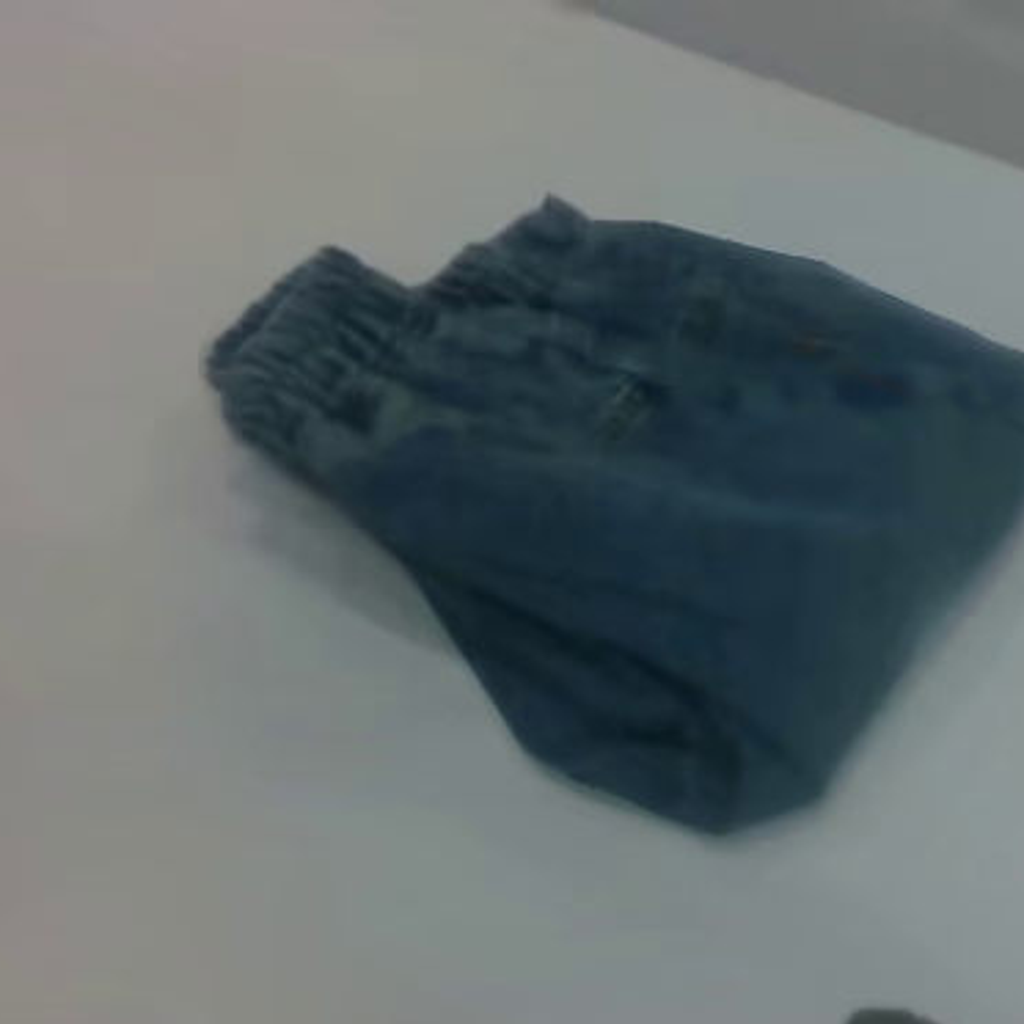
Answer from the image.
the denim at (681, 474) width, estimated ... 9in
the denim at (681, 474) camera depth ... 23in
